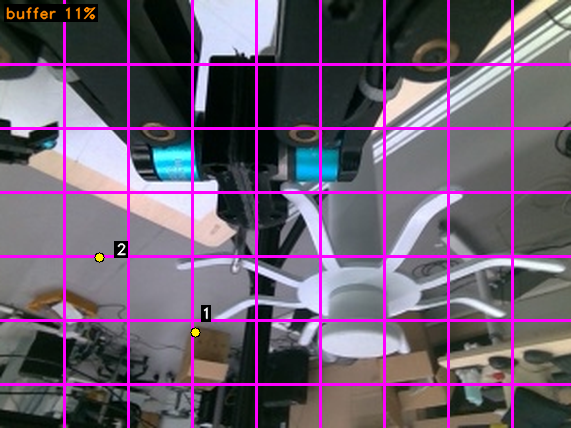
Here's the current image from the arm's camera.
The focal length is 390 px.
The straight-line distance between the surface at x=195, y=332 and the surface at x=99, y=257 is 1.11 m.
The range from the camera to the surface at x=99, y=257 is 2.33 m.
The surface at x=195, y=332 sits 3.11 m from the camera.
